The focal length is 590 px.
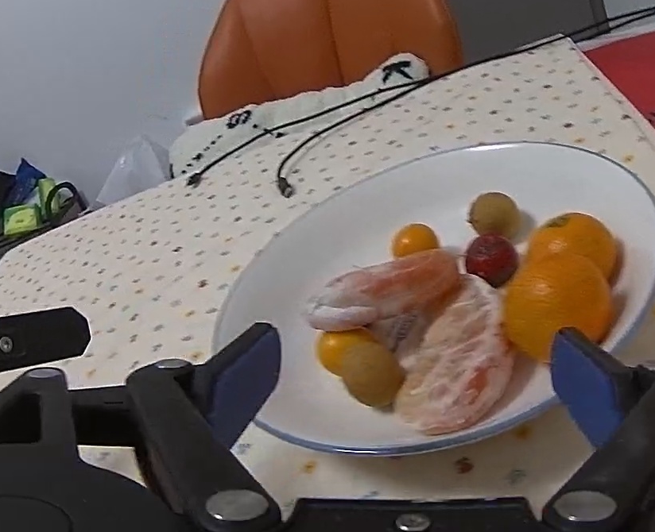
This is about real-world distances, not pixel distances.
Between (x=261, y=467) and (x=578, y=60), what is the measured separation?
0.427 m

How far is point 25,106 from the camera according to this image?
6.139 ft

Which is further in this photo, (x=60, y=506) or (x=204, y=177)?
(x=204, y=177)

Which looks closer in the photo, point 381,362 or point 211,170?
point 381,362

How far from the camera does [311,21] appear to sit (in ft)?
3.048

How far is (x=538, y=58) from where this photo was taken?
515mm

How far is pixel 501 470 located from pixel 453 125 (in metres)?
0.327

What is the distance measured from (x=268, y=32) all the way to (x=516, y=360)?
86.2 cm

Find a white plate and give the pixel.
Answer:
[555, 170]

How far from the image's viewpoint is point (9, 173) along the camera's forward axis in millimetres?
2005

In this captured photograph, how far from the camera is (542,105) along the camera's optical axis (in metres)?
0.431

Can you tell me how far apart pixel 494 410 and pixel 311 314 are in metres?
0.088

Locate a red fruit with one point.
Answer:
(492, 258)

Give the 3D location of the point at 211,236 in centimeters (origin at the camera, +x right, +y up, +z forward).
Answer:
(-9.4, 2.3, 47.5)

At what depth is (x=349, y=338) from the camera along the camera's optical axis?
0.838 feet

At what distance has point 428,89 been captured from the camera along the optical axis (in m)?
0.560

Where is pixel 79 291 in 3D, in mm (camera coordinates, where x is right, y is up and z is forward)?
(-219, -27, 493)

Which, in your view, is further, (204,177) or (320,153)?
(204,177)

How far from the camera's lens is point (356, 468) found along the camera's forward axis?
230 mm
